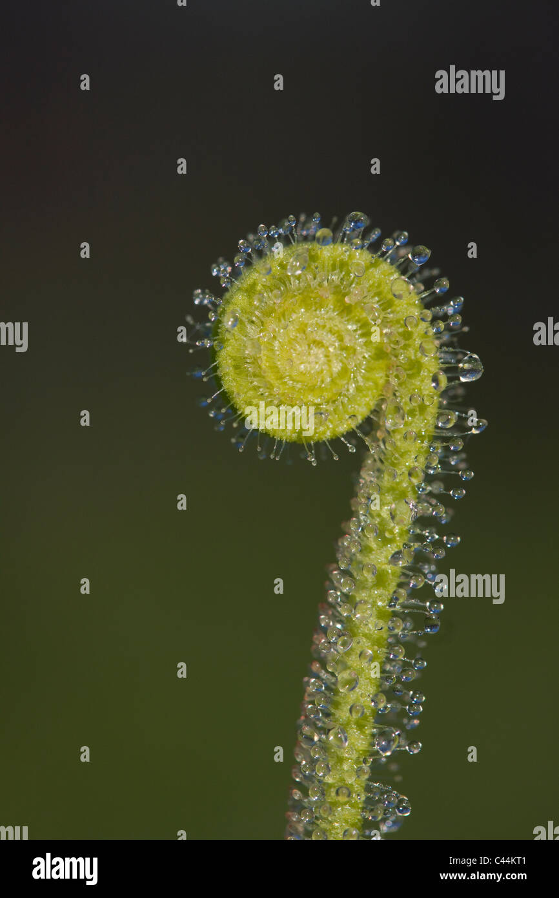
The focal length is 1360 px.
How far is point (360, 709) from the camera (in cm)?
4.3
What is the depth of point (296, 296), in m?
0.04
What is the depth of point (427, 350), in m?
0.04
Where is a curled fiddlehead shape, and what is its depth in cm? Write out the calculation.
Position in the image: (413, 428)
Endpoints: (332, 225), (377, 836)
Size in the image = √((377 - 332)² + (836 - 225)²) = 613 px
Actual size ≈ 2.0 cm
Depth = focal length × actual size / size in the image = 1360 × 2.0 / 613 = 4.4 cm
